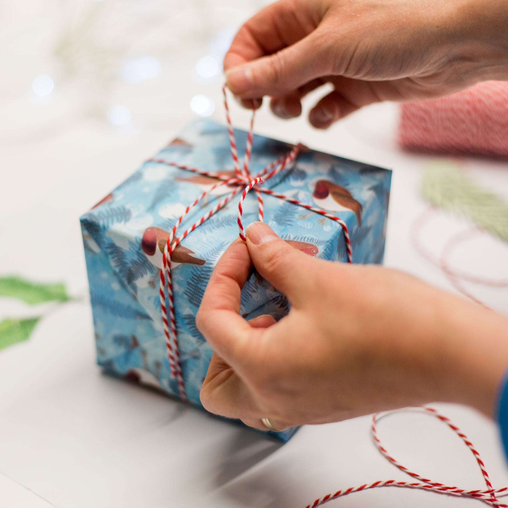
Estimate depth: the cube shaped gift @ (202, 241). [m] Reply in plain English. In camera coordinates, the cube shaped gift @ (202, 241) has a depth of 0.502m.
